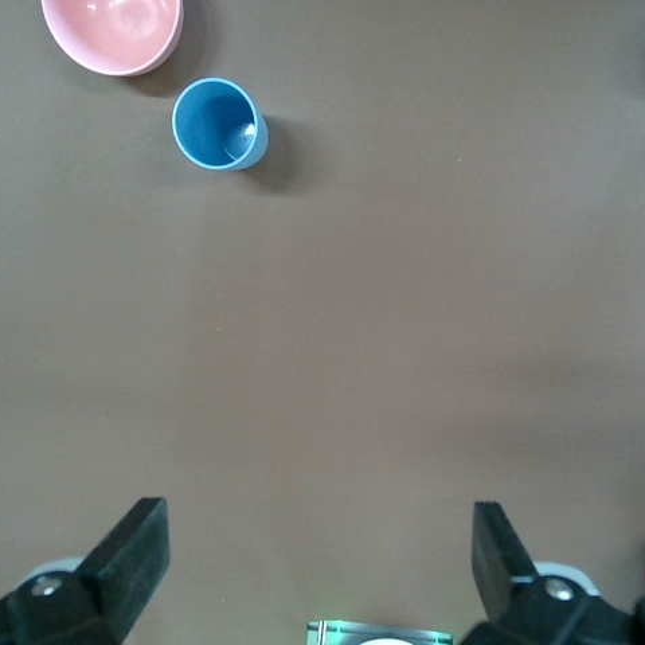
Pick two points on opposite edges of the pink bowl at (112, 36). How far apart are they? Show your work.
Actual span: about 12.1 cm
Edges: (55, 38), (178, 38)
Span in pixels = 178 - 55 = 123 px
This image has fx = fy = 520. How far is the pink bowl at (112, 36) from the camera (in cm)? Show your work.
Depth = focal length * actual span / span in pixels = 520 * 12.1 / 123 = 51.2 cm
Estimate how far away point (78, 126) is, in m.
0.576
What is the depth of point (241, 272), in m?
0.605
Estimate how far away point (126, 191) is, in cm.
59.0
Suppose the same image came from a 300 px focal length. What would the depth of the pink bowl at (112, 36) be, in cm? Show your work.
Depth = focal length * actual span / span in pixels = 300 * 12.1 / 123 = 29.5 cm
